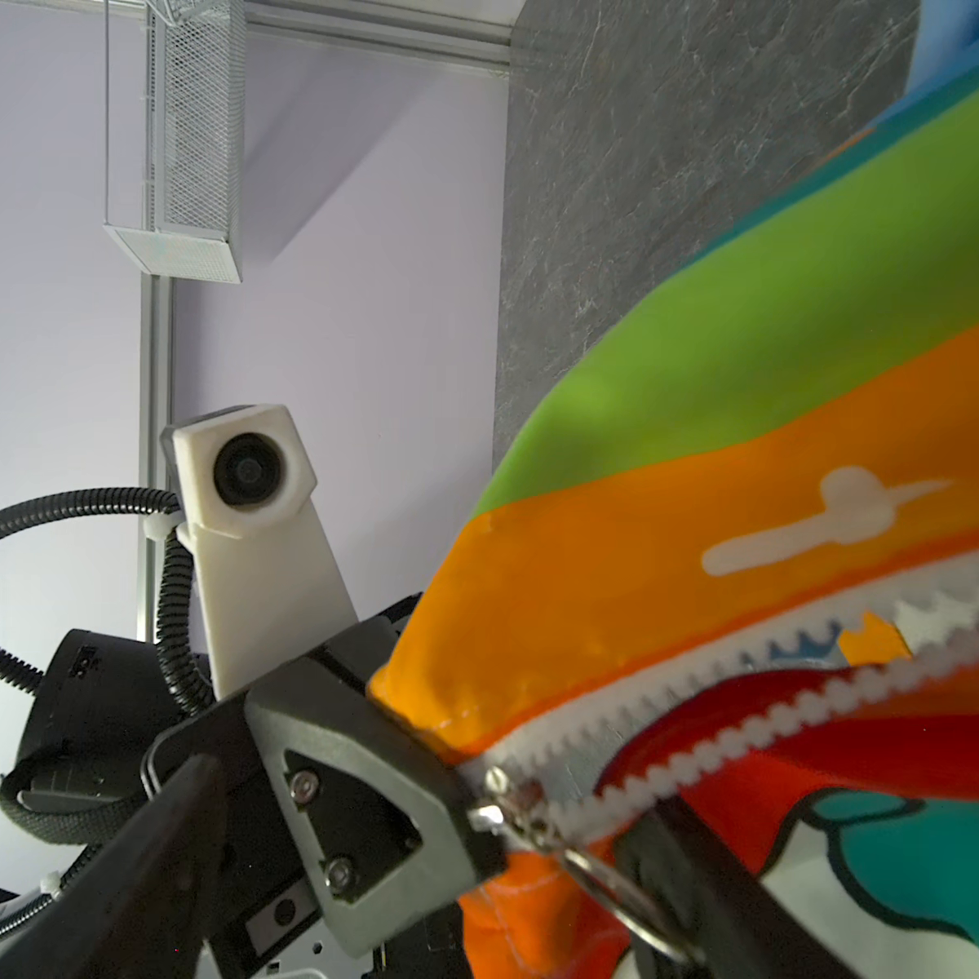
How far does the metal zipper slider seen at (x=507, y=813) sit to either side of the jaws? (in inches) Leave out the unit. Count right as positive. 0.6
